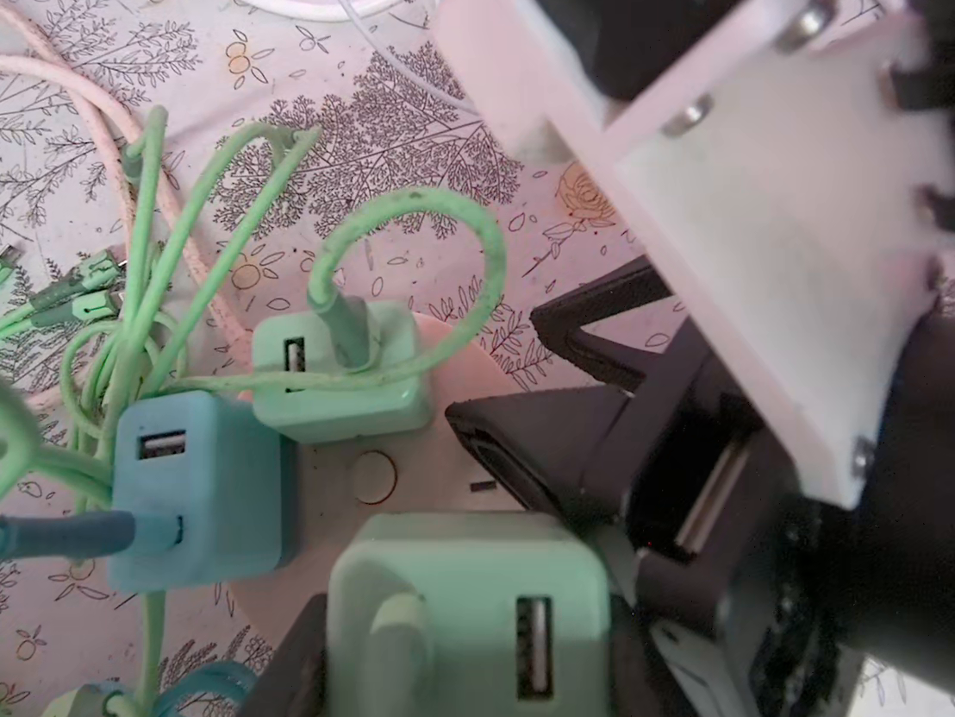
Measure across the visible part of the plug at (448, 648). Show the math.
Real size ≈ 3.9 cm
Opposite edges: (327, 648), (608, 648)
Size in pixels = 608 - 327 = 281 px
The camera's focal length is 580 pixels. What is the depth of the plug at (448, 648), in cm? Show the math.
Depth = focal length * real size / size in pixels = 580 * 3.9 / 281 = 8.0 cm
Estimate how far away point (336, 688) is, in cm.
8.0
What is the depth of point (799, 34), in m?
0.064
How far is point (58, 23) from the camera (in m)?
0.271
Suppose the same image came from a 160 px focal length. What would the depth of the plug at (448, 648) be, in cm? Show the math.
Depth = focal length * real size / size in pixels = 160 * 3.9 / 281 = 2.2 cm
